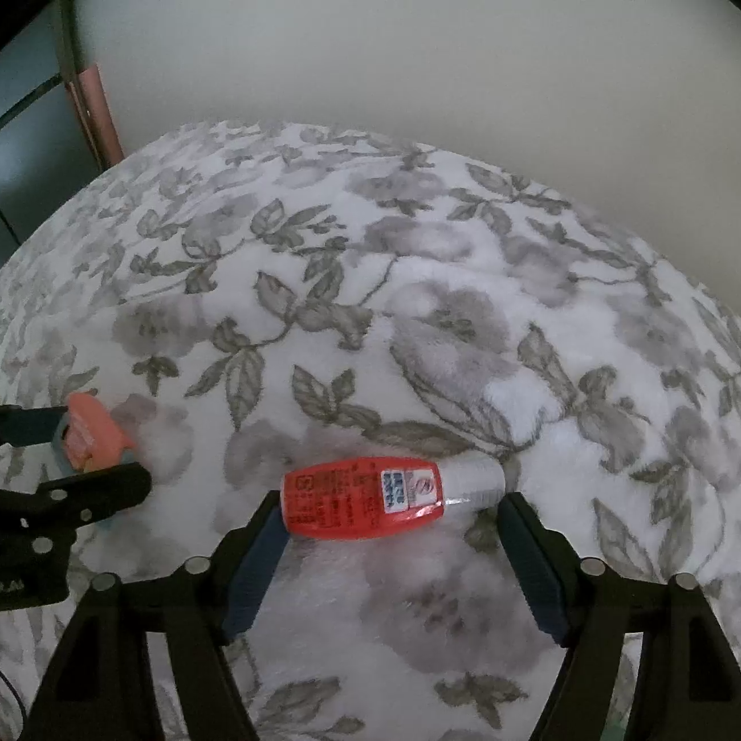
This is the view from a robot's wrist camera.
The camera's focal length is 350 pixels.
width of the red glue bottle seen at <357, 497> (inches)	0.9
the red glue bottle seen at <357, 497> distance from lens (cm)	10.2
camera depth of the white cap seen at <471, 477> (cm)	11.8
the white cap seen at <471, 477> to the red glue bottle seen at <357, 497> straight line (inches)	1.6
